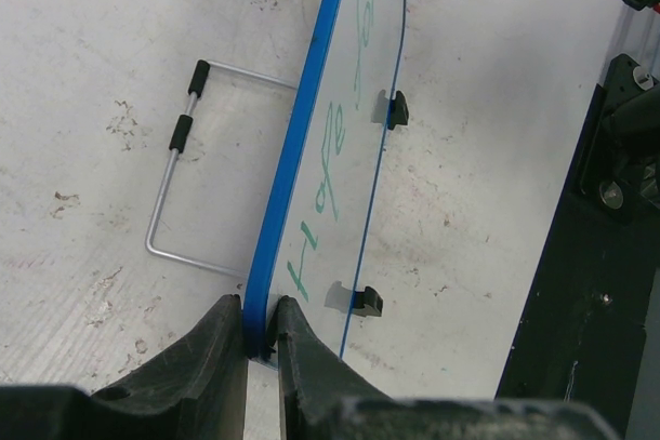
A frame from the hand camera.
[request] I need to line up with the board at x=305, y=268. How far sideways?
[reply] 15 millimeters right
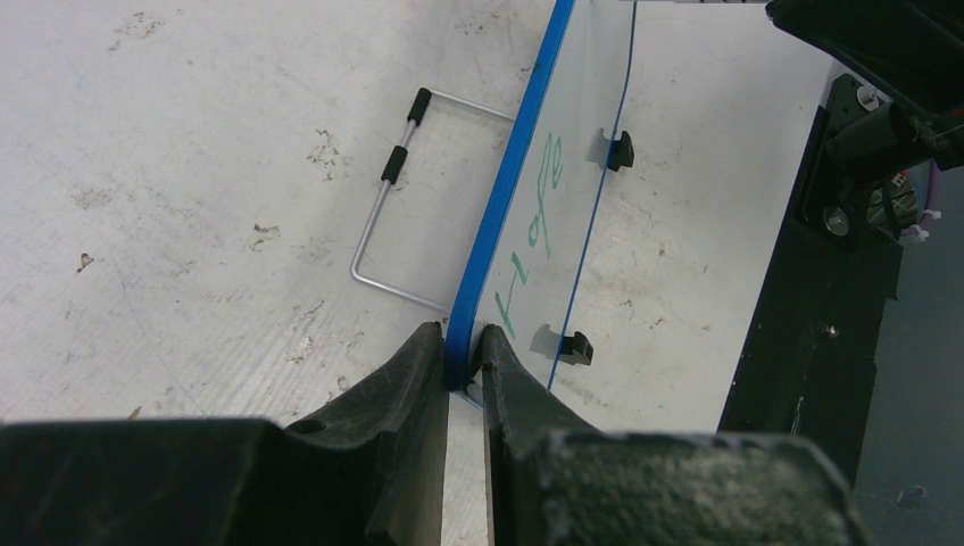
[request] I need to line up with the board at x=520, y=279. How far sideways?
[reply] 18 millimeters right
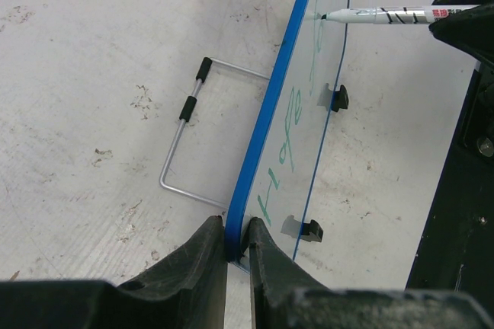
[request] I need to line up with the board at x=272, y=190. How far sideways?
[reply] 17 millimeters right
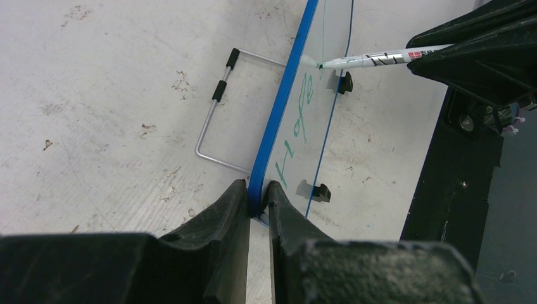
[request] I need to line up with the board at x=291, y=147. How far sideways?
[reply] 20 millimeters right
